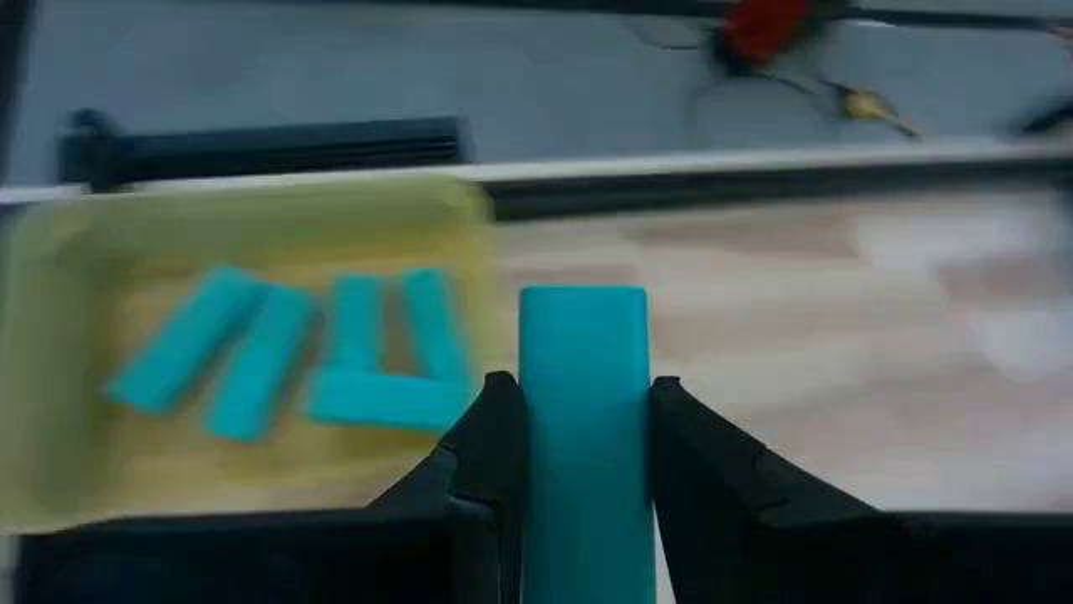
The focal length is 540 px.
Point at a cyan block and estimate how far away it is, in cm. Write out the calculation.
Position in the image: (158, 374)
Endpoints: (166, 322), (208, 360)
Size in the image = √((208 − 166)² + (360 − 322)²) = 57 px
Real size ≈ 2.6 cm
Depth = focal length × real size ÷ size in the image = 540 × 2.6 ÷ 57 = 24.6 cm
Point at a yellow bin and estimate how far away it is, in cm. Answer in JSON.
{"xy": [109, 254], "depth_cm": 25.2}
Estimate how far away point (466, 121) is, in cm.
134.2
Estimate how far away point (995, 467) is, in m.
0.339
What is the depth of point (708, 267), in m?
0.345
